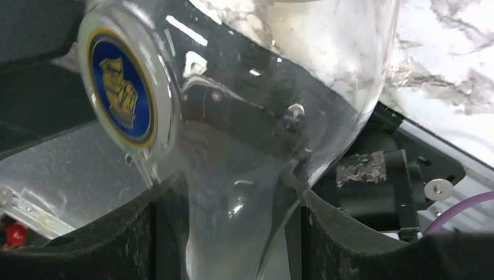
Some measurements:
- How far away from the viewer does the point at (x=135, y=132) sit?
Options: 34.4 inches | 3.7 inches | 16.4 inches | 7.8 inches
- 3.7 inches
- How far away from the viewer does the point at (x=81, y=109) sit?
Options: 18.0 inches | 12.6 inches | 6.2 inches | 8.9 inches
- 6.2 inches
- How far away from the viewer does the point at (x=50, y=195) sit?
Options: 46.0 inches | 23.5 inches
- 23.5 inches
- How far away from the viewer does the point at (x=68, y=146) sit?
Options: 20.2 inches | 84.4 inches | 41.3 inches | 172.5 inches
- 20.2 inches
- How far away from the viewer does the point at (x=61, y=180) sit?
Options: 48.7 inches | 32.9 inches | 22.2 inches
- 22.2 inches
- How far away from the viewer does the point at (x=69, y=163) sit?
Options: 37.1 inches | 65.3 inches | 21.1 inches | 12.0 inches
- 21.1 inches
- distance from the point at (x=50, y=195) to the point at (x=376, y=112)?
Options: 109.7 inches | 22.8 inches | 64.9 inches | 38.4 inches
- 22.8 inches
